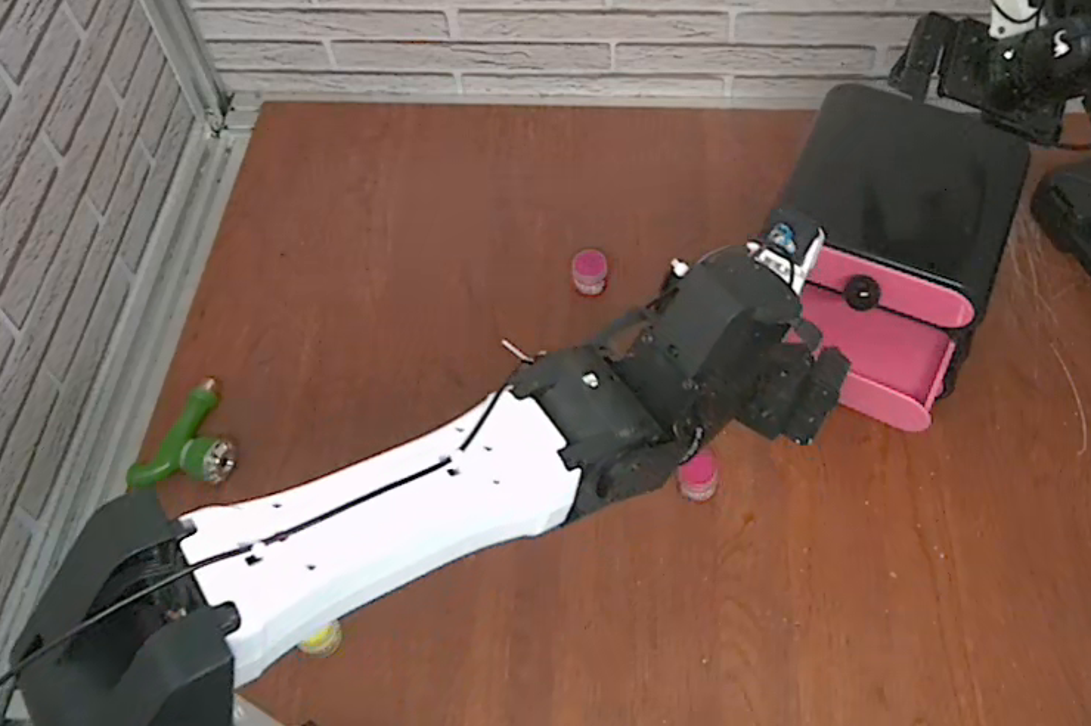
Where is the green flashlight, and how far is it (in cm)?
(186, 452), 92.4 cm
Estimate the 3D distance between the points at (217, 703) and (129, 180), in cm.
80.9
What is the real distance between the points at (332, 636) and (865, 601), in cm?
42.5
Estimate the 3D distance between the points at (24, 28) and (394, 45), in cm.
38.8
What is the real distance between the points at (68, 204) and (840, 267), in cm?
70.2
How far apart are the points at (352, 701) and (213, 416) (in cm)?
29.7
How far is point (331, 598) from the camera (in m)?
0.46
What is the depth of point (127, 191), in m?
1.09
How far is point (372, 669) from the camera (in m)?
0.85
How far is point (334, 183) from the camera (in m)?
1.16
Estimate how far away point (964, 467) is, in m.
0.96
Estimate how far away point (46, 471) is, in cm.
96.0
